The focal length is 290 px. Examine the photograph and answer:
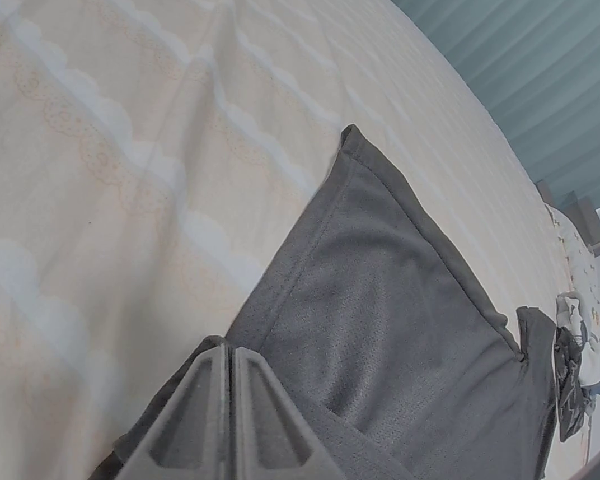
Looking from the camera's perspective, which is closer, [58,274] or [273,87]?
[58,274]

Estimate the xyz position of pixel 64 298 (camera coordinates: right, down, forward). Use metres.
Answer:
(-0.082, 0.024, 0.081)

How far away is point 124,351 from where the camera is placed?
0.091 m

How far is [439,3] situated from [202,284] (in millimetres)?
1629

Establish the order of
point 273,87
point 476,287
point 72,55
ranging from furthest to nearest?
point 476,287
point 273,87
point 72,55

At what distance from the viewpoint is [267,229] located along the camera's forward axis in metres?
0.154

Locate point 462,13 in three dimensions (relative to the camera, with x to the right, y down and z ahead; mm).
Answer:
(828, -1004, 1069)

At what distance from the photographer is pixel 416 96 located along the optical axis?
425 mm

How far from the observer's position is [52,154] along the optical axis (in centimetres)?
9.0

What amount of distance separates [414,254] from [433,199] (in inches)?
4.82

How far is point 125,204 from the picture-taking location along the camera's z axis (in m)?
0.107

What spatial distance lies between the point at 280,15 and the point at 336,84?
104 mm

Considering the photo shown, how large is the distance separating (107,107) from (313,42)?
0.813ft

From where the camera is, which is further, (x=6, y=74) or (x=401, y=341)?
(x=401, y=341)

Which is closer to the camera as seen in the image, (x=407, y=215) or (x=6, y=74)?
(x=6, y=74)

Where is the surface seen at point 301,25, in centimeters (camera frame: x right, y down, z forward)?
(1.3, -23.8, 27.8)

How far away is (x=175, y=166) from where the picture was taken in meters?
0.116

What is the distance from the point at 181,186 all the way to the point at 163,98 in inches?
2.33

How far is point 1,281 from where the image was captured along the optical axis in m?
0.067

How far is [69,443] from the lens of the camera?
6.8 cm

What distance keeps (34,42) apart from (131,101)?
70 mm

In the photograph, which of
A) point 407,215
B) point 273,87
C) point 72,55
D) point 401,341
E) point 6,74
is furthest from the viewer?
point 407,215

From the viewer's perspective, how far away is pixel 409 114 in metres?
0.365
